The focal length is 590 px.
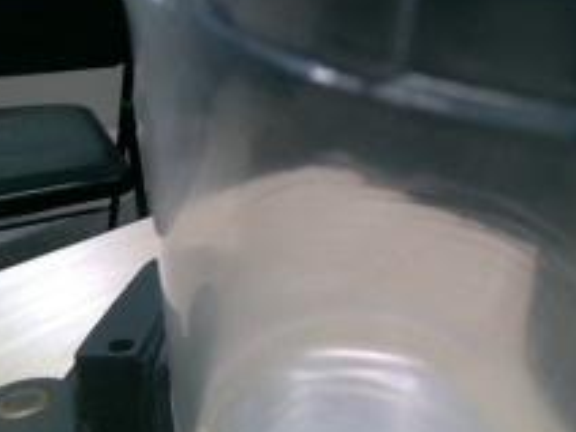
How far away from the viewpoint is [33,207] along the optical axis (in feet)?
3.427

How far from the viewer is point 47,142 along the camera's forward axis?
45.35 inches

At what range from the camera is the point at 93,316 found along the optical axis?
39.7 cm

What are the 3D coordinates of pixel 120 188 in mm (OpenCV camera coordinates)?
(-311, -49, 1122)

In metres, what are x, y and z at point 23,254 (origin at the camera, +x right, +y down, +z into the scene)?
(-0.645, 0.095, 1.465)

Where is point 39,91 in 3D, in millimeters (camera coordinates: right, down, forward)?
(-580, -290, 1423)

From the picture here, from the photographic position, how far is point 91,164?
3.585 feet

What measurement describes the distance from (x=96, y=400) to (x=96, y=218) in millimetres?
1604

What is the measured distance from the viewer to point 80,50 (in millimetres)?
984

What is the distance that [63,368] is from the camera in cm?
35.3

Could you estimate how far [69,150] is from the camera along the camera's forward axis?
1.132m

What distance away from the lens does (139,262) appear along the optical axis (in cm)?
45.2

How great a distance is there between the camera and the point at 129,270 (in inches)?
17.42
